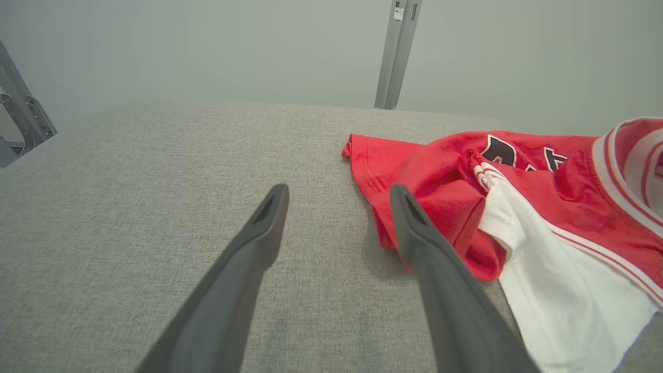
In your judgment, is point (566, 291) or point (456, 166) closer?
point (566, 291)

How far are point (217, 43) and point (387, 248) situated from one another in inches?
26.16

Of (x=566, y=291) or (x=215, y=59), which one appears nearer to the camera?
(x=566, y=291)

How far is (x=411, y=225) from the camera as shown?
0.272 ft

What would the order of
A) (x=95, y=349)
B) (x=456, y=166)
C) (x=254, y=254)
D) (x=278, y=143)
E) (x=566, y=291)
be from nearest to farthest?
(x=254, y=254) < (x=95, y=349) < (x=566, y=291) < (x=456, y=166) < (x=278, y=143)

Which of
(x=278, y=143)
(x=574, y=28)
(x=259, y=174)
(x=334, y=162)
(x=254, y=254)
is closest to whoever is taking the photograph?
(x=254, y=254)

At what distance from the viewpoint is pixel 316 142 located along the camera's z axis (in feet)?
0.976

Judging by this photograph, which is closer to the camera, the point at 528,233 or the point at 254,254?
the point at 254,254

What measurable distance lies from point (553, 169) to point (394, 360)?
25.7cm

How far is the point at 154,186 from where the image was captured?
226 mm

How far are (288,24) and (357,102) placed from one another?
265 millimetres

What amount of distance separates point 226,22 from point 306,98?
0.264m

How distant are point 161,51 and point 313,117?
21.03 inches

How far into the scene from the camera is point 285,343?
14.1cm

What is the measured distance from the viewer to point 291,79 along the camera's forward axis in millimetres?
681

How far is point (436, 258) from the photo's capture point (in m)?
0.072

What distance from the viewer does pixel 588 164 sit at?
23.1 cm

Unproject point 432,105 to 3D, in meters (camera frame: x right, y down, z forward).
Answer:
(0.303, -0.219, 0.752)

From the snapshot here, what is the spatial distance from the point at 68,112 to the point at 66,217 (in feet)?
2.579

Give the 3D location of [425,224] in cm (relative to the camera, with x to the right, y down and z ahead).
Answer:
(3.1, 1.5, 8.3)

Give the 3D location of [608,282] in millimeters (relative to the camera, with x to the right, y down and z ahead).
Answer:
(202, 75, 172)

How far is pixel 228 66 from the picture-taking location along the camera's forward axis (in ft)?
2.144

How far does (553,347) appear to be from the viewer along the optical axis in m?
0.143
